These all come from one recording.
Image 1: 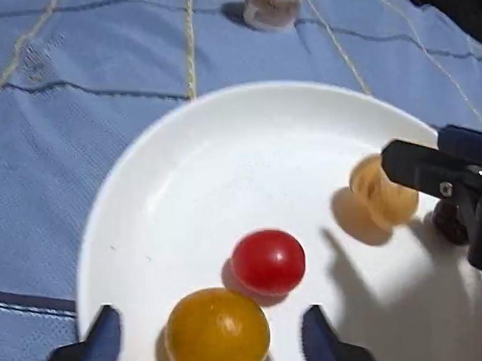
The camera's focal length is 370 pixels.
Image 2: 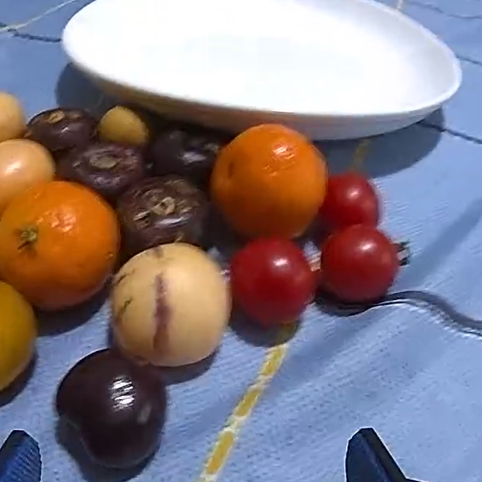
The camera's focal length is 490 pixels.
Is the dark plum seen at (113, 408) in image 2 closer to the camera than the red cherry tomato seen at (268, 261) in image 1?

Yep.

